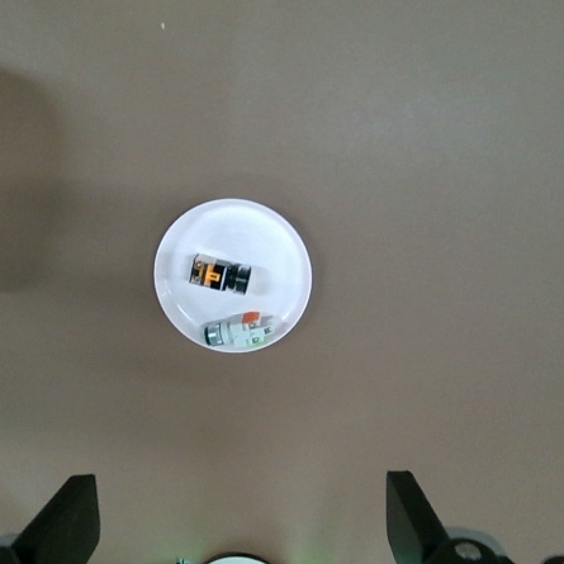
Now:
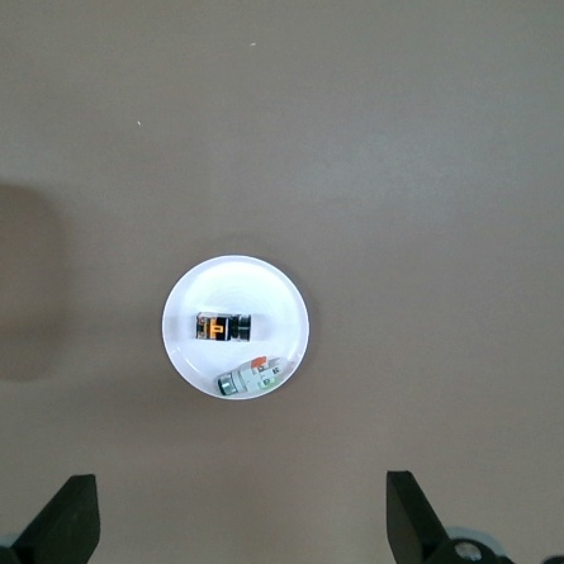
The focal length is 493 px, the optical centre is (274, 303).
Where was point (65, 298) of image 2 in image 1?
[53, 211]
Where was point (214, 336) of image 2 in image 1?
[209, 283]
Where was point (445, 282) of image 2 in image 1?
[463, 270]
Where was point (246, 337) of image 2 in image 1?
[242, 290]
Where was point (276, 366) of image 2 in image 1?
[269, 326]
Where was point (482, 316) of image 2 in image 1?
[491, 312]
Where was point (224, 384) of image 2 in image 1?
[211, 334]
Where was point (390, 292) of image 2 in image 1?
[403, 269]
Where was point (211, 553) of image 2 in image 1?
[169, 490]
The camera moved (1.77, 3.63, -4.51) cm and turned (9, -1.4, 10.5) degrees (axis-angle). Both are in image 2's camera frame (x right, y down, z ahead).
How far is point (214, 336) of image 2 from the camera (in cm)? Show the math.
In image 1: (209, 283)
Lens distortion: small
With the camera's turn undone = (209, 283) rotated by (-9, 1.4, -10.5) degrees = (225, 371)
Parallax in y = 371 - 336 = 35 px
Pixels from centre = 371 - 303 = 68 px
Depth = (focal length * move down - pixels from centre * move ahead) / parallax = (493 * 3.63 - 68 * (-4.51)) / 35 = (1789.59 - (-306.68)) / 35 = 2096.27 / 35 = 59.9 cm
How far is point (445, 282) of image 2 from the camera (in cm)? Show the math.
In image 1: (463, 270)
Lens distortion: small
With the camera's turn undone = (463, 270) rotated by (-9, 1.4, -10.5) degrees = (474, 312)
Parallax in y = 312 - 282 = 30 px
Pixels from centre = 312 - 303 = 9 px
Depth = (focal length * move down - pixels from centre * move ahead) / parallax = (493 * 3.63 - 9 * (-4.51)) / 30 = (1789.59 - (-40.59)) / 30 = 1830.18 / 30 = 61.0 cm
